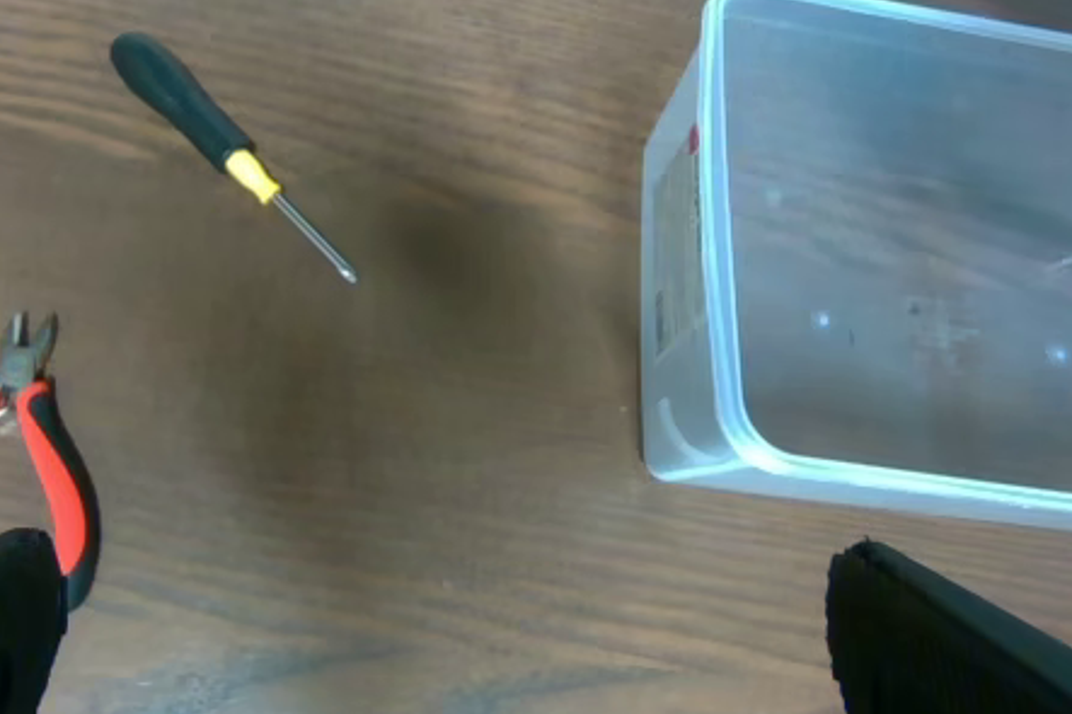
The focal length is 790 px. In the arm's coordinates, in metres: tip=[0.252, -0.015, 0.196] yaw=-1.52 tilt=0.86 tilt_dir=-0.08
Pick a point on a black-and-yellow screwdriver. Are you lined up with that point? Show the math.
Black-and-yellow screwdriver: pixel (160, 81)
Going straight down, the gripper lands at: (358, 613)
Gap right in the picture ~ -0.097 m
Gap up in the picture ~ 0.215 m
Picture right, in the arm's axes = (cos(yaw), sin(yaw)) = (cos(-1.52), sin(-1.52)) = (0.051, -0.999)
Picture up, in the arm's axes = (-sin(yaw), cos(yaw)) = (0.999, 0.051)
Move = gap right * picture right + gap up * picture up = -0.097 * (0.051, -0.999) + 0.215 * (0.999, 0.051) = (0.210, 0.108) m
Target = tip + move = (0.252, -0.015) + (0.210, 0.108) = (0.462, 0.093) m
Distance to move = sqrt(0.210**2 + 0.108**2) = 0.236 m
Lined up (within 0.02 m)? 0.236 >= 0.02, so no
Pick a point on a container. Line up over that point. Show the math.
Container: pixel (930, 226)
Going straight down, the gripper lands at: (358, 613)
Gap right in the picture ~ 0.268 m
Gap up in the picture ~ 0.178 m
Picture right, in the arm's axes = (cos(yaw), sin(yaw)) = (cos(-1.52), sin(-1.52)) = (0.051, -0.999)
Picture up, in the arm's axes = (-sin(yaw), cos(yaw)) = (0.999, 0.051)
Move = gap right * picture right + gap up * picture up = 0.268 * (0.051, -0.999) + 0.178 * (0.999, 0.051) = (0.191, -0.259) m
Target = tip + move = (0.252, -0.015) + (0.191, -0.259) = (0.443, -0.274) m
Distance to move = sqrt(0.191**2 + (-0.259)**2) = 0.322 m
Lined up to begin with (within 0.02 m)? 0.322 >= 0.02, so no
